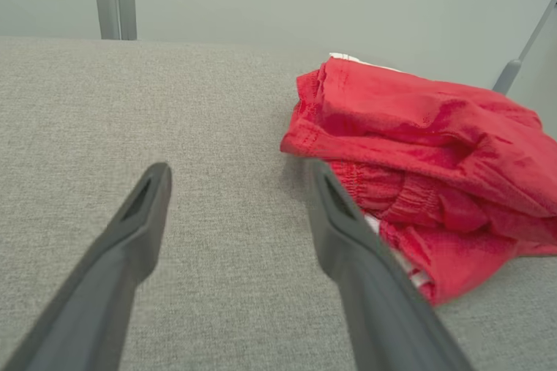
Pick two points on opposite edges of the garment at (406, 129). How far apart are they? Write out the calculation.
Physical span ≈ 18.6 cm
Edges: (336, 58), (530, 255)
Span in the image = √((530 − 336)² + (255 − 58)²) = 276 px
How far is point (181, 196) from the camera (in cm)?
23.0
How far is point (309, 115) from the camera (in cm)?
26.3
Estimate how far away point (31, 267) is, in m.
0.18
